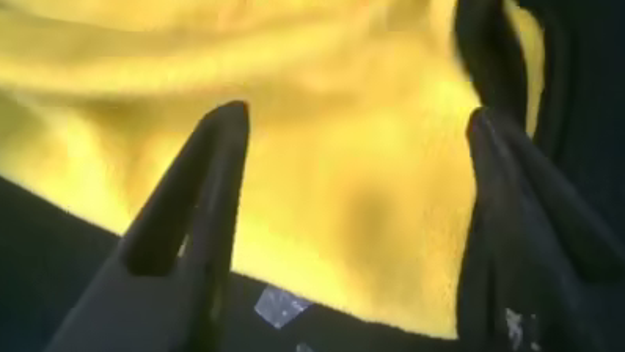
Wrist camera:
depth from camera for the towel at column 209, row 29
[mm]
I'd say 198 mm.
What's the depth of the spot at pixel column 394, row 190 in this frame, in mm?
The depth is 168 mm.
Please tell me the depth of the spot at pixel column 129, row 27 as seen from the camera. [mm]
211 mm from the camera.
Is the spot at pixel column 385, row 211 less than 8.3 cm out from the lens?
no
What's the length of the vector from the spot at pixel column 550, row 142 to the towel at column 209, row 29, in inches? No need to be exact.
My estimate is 5 in.
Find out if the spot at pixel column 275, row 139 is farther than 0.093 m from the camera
yes
